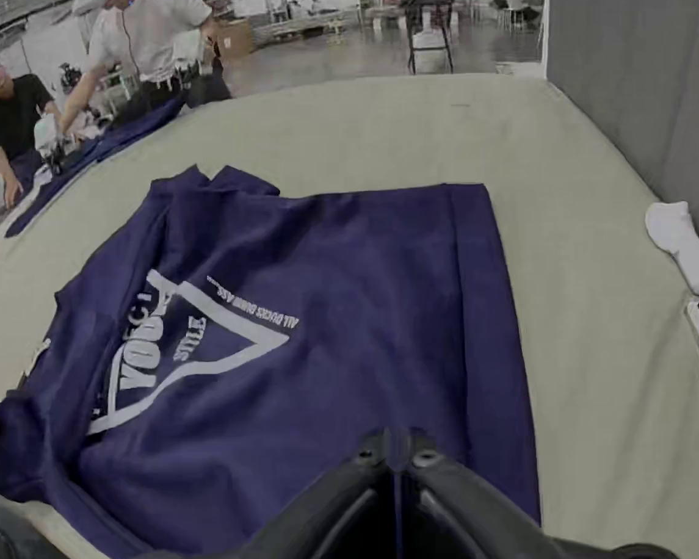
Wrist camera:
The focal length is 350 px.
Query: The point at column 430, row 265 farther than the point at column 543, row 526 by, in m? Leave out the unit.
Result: 0.156
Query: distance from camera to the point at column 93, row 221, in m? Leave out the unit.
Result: 0.583
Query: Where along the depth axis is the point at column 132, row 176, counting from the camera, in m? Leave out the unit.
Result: 0.694
